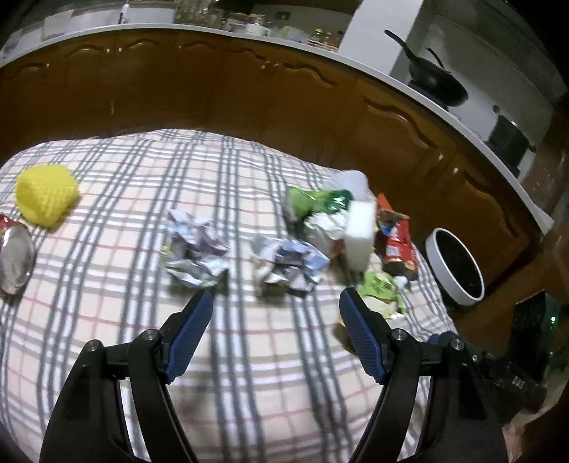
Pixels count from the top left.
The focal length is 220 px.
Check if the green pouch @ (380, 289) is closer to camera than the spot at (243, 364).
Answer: No.
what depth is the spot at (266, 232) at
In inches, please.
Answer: 10.4 in.
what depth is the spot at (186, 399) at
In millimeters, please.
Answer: 118 mm.
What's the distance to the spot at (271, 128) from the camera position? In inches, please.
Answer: 40.4 in.
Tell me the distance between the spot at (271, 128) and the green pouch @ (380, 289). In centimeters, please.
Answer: 100.4 cm.
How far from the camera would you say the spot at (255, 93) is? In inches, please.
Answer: 39.5 in.
